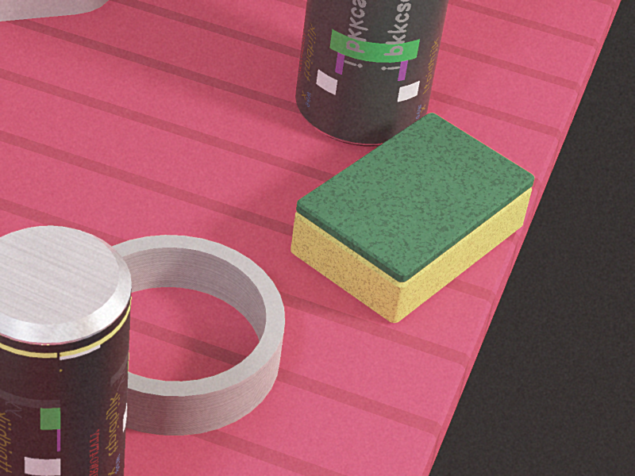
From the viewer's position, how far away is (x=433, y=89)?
842mm

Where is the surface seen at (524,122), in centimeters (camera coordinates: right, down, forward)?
(10.4, -5.8, 83.0)

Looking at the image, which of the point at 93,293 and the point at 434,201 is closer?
the point at 93,293

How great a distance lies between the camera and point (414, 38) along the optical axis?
0.759 meters

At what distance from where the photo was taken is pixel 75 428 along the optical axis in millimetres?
546

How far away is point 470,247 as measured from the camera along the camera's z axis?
2.408 feet

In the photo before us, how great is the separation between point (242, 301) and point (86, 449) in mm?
164

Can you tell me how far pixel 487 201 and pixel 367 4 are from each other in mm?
104

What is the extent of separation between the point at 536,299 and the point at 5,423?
1.492 m

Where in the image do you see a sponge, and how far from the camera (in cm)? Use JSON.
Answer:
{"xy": [410, 216], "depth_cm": 72.2}

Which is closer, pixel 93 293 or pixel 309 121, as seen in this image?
pixel 93 293

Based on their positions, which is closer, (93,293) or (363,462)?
(93,293)

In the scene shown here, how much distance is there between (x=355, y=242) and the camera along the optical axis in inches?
27.82

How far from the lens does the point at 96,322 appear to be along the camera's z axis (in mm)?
520

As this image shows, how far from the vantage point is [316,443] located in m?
0.664

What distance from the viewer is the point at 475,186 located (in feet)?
2.432

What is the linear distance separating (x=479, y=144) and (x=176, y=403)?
0.205 meters

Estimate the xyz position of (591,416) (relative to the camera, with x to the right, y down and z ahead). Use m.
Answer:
(0.309, 0.201, 1.862)
